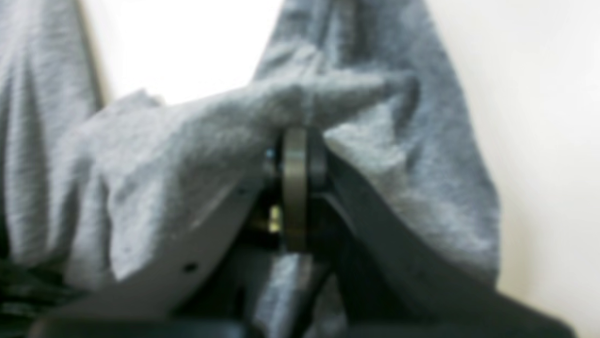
| distance from camera to the point at column 386, row 207 | 3.0 inches |
| viewer distance to the point at column 120, row 311 | 1.9 inches |
| more remote of the point at column 532, row 310 and the point at column 244, row 207 | The point at column 244, row 207 |
| farther of the point at column 301, row 236 and the point at column 413, row 266 | The point at column 301, row 236 |
| estimated depth of the point at column 422, row 310 | 1.9 inches |
| the point at column 386, row 207 to the point at column 244, row 207 straight line | 1.5 inches |
